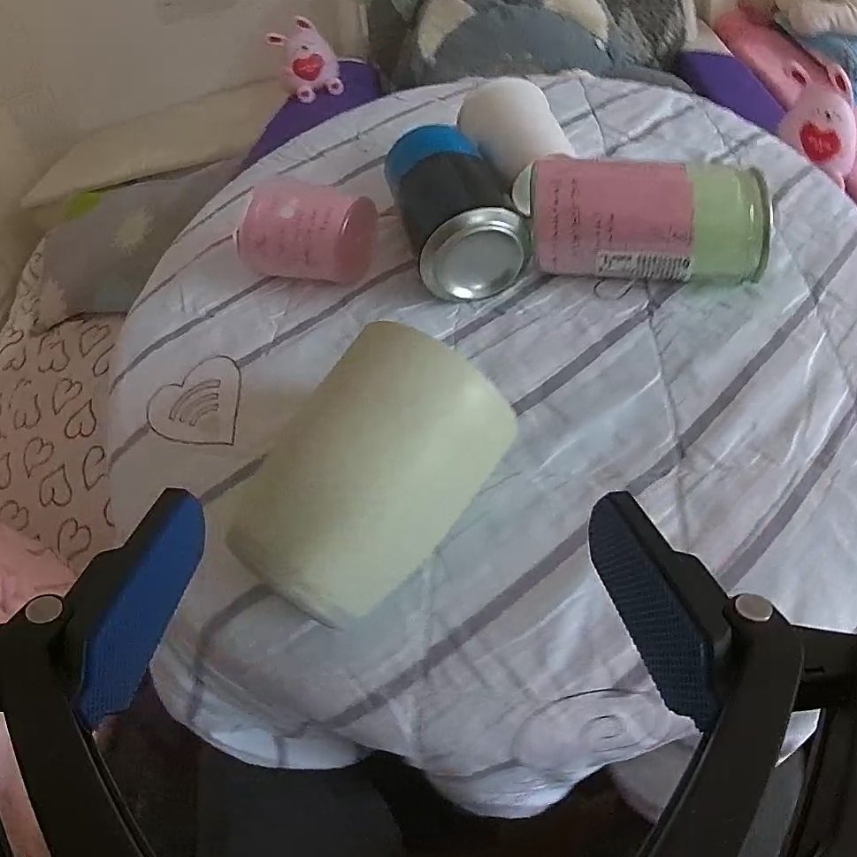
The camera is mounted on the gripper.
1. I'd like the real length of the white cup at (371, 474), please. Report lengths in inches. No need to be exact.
4 inches
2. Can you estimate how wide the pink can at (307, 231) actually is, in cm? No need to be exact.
6 centimeters
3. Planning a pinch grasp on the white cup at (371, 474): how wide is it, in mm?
71 millimeters
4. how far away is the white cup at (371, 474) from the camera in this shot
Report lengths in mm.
179 millimeters
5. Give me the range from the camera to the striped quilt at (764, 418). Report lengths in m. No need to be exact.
0.21 meters
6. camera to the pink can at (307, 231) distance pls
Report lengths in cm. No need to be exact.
31 centimeters
